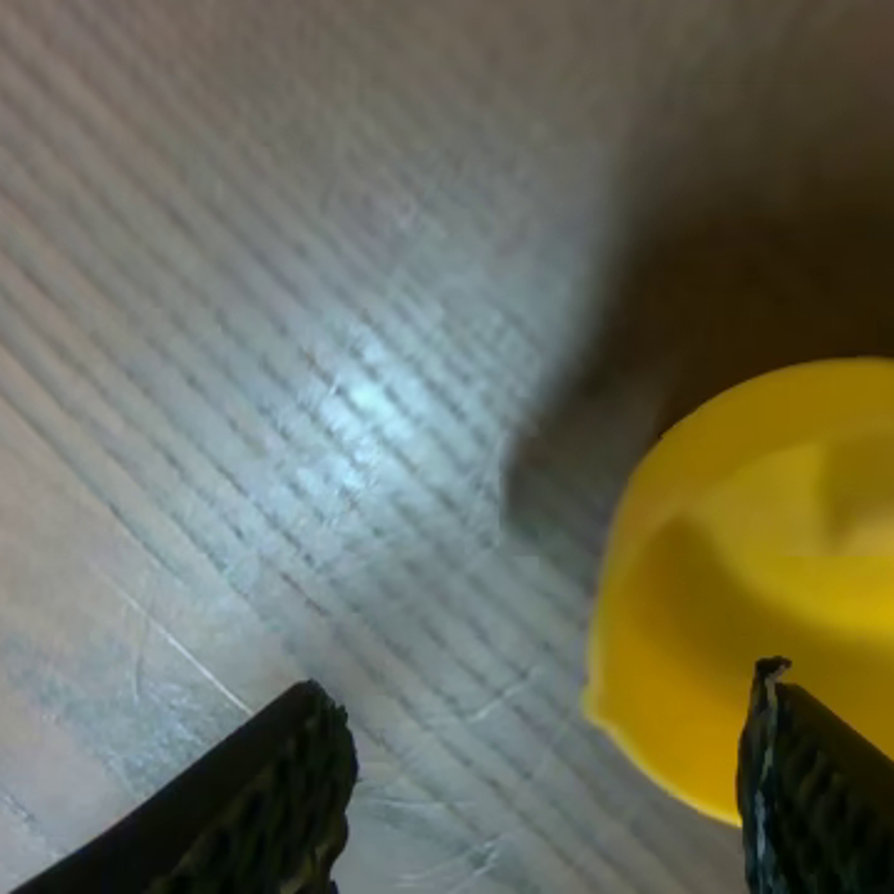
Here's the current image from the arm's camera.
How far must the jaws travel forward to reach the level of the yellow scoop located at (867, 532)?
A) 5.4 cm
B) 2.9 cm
B

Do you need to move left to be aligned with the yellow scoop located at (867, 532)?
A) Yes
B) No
B

